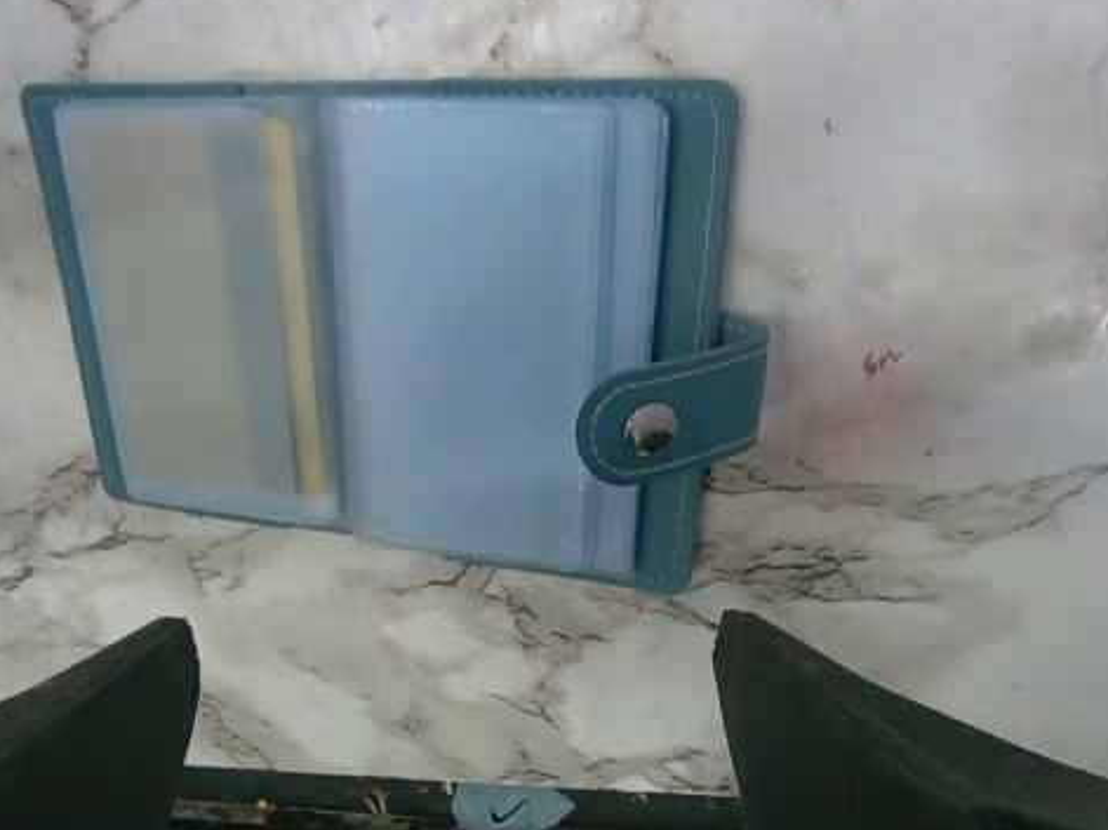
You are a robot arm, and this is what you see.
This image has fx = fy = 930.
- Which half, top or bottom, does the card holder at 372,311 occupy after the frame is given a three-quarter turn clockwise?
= bottom
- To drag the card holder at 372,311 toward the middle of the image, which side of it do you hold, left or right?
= right
